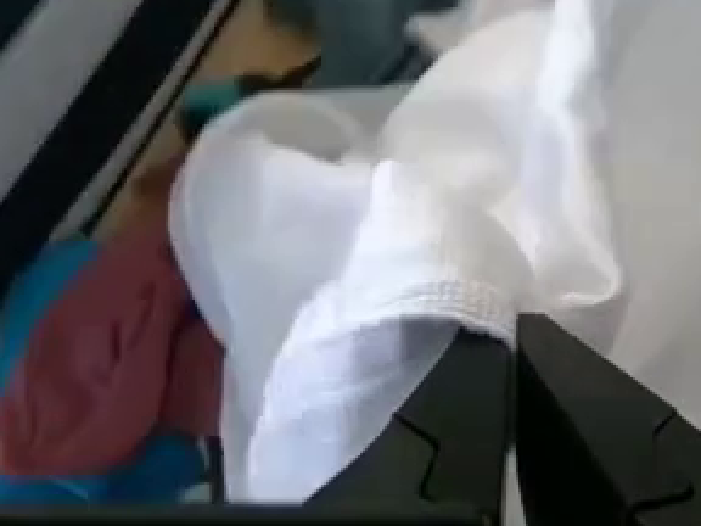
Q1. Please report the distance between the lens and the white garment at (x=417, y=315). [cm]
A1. About 10.3cm from the camera.

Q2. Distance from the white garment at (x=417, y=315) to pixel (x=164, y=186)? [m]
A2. Estimated: 0.365m.

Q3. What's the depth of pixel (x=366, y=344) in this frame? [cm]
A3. It's 10.8cm away.

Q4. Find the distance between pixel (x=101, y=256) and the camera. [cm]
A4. I'd say 41.1cm.

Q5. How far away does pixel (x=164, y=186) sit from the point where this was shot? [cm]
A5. About 44.7cm.

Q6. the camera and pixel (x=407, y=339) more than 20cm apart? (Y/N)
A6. N.

